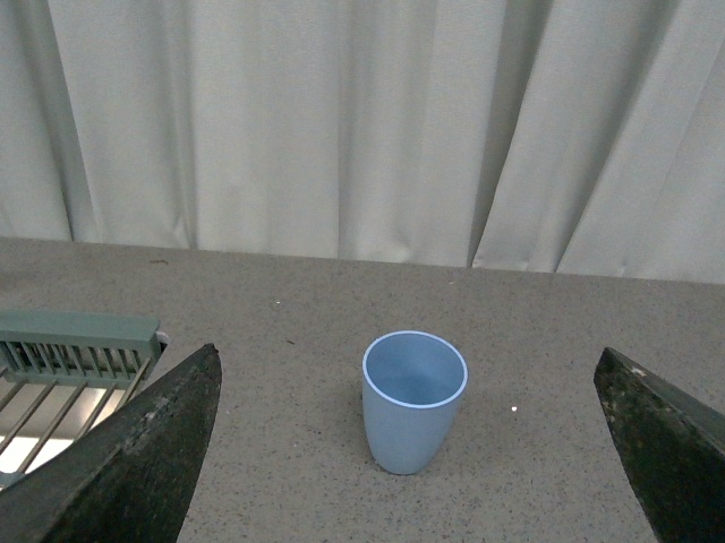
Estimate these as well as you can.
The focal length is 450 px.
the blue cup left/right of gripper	Right.
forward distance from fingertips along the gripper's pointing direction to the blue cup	9 inches.
